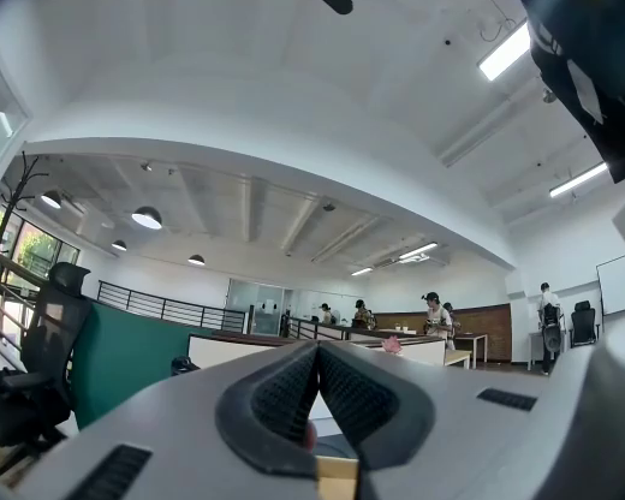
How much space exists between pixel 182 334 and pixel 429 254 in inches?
208.57

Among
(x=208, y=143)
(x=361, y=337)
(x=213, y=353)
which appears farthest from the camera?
(x=361, y=337)

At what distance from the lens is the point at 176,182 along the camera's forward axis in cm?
341.9

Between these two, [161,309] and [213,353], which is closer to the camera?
[213,353]

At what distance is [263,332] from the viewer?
5.589m

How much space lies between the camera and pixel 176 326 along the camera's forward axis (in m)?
0.716

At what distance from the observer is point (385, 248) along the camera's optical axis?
5443 mm

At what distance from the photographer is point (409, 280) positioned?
558.5 centimetres

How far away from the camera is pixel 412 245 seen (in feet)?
16.439

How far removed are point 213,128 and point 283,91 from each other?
3.212ft

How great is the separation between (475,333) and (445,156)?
421.0 cm

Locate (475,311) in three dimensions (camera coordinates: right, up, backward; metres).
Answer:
(4.192, -1.570, -3.574)

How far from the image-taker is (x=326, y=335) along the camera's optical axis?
3.288m

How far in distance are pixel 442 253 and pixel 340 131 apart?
478.3cm

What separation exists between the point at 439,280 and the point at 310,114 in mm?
5441

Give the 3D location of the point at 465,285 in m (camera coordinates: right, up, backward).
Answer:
(4.187, -0.946, -4.024)

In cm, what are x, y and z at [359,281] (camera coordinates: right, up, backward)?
(179.1, -120.2, -664.6)

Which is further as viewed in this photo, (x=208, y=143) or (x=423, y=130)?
(x=423, y=130)

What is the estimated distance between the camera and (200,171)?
3.206m

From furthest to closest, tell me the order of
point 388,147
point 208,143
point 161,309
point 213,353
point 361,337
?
1. point 161,309
2. point 361,337
3. point 388,147
4. point 208,143
5. point 213,353

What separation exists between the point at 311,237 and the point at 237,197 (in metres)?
2.403

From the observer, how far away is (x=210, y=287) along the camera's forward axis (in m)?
5.575
